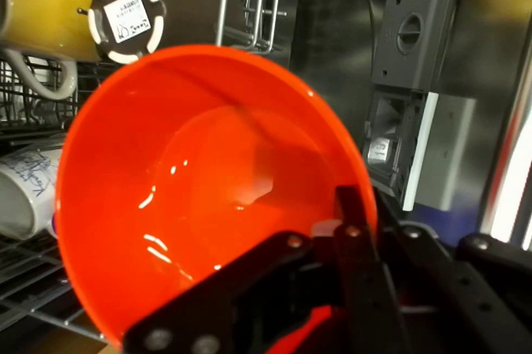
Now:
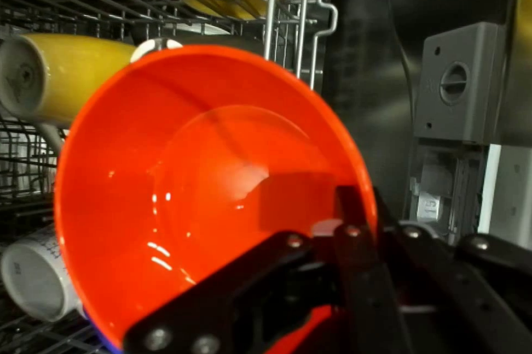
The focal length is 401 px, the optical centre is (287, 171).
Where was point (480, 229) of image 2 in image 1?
[412, 169]
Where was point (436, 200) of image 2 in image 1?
[386, 143]
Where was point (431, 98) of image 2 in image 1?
[389, 46]
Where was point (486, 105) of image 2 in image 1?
[434, 56]
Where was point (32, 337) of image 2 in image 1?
[4, 252]
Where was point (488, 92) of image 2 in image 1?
[438, 44]
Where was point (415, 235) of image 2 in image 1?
on the gripper
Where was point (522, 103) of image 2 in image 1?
[464, 56]
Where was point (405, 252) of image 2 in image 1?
on the gripper
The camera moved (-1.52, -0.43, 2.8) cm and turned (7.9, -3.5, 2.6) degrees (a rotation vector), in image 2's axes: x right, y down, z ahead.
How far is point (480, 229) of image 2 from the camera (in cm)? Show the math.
In image 1: (412, 169)
Lens distortion: small
Without the rotation = (412, 169) rotated by (-7.9, 3.5, -2.6) degrees = (442, 219)
Shift in x = 442 - 480 = -38 px
Pixels from centre = 442 - 287 = 155 px
Depth = (focal length · move right - pixels from centre · move ahead) / shift = (401 · (-1.52) - 155 · 2.8) / (-38) = (-609.52 - 434) / (-38) = -1043.52 / (-38) = 27.5 cm
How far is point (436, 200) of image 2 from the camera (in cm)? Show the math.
In image 1: (386, 143)
Lens distortion: small
Without the rotation = (386, 143) rotated by (-7.9, 3.5, -2.6) degrees = (412, 193)
Shift in x = 412 - 436 = -24 px
Pixels from centre = 412 - 287 = 125 px
Depth = (focal length · move right - pixels from centre · move ahead) / shift = (401 · (-1.52) - 125 · 2.8) / (-24) = (-609.52 - 350) / (-24) = -959.52 / (-24) = 40.0 cm
